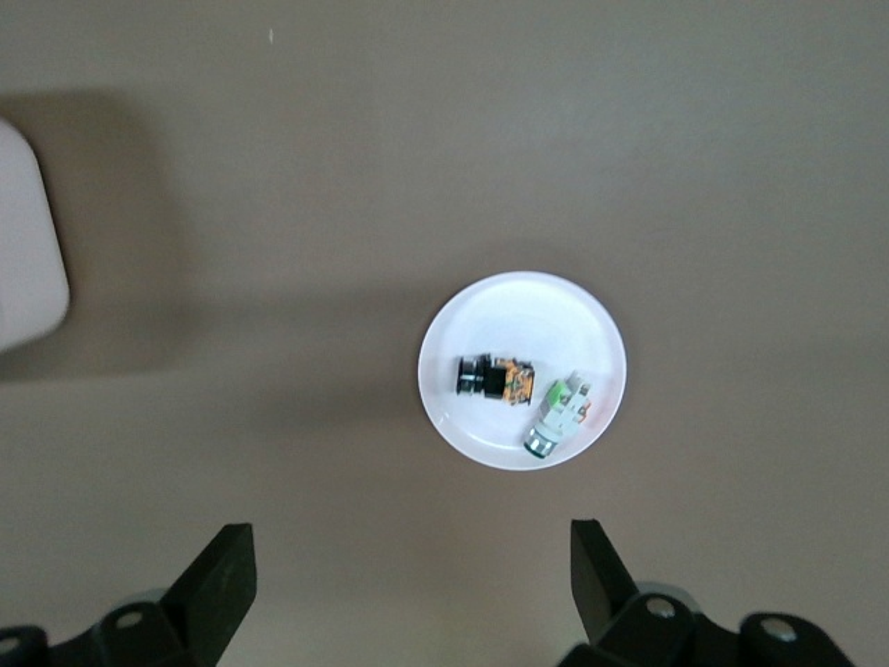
For the plate, the width is 185 mm.
The camera depth at the plate is 477 mm.
